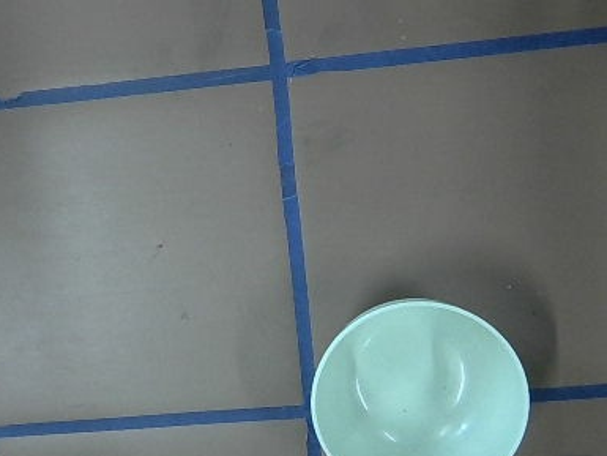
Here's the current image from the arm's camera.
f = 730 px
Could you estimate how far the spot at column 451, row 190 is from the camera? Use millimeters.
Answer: The camera is 492 millimeters from the spot at column 451, row 190.
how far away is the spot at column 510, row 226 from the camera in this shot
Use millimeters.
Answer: It's roughly 495 millimeters from the lens.
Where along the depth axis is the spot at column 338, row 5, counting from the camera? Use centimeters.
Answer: Around 47.0 centimeters.
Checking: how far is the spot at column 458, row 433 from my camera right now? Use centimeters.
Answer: That's 50.6 centimeters.
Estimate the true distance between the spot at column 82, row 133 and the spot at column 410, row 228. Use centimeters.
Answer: Around 23.2 centimeters.
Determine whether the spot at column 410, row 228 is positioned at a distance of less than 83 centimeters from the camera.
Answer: yes
